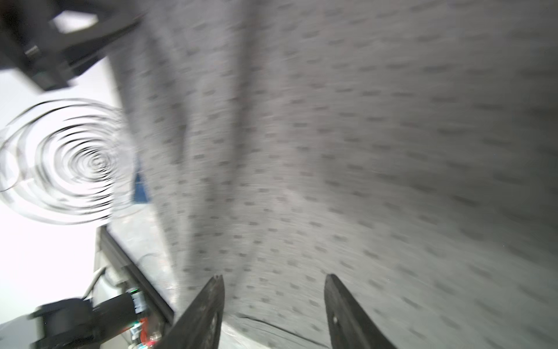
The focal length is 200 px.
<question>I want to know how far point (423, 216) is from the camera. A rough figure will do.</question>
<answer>Approximately 14cm.</answer>
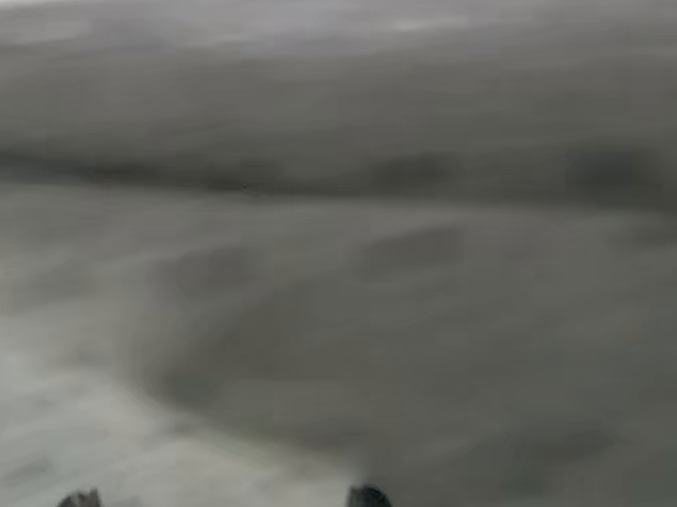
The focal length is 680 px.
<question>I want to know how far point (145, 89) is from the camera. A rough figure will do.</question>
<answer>Approximately 10cm.</answer>
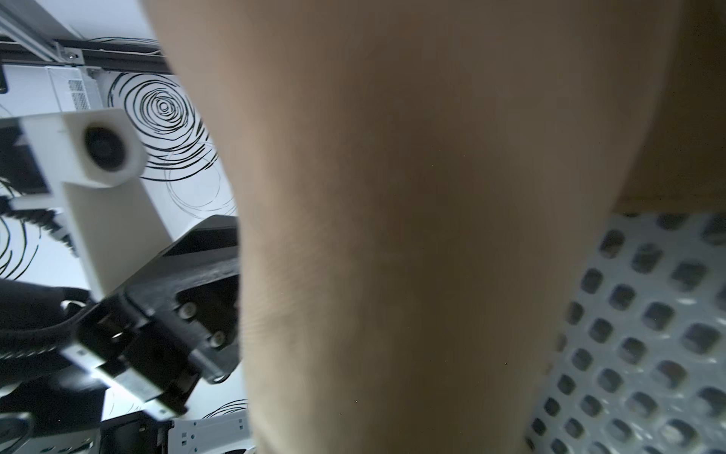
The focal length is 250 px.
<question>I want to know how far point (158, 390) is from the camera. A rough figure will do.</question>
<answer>Approximately 13cm.</answer>
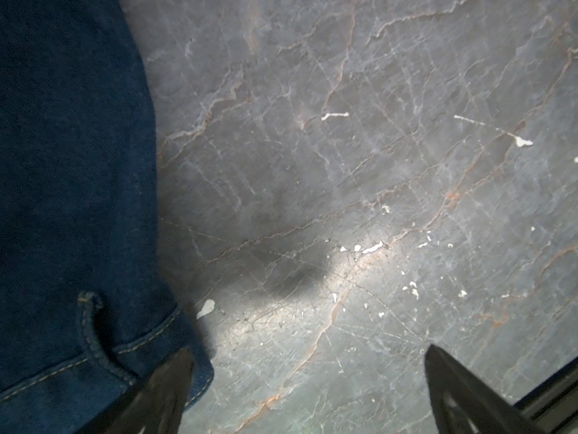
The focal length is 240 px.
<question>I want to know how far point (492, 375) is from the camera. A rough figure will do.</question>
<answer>Approximately 17cm.</answer>
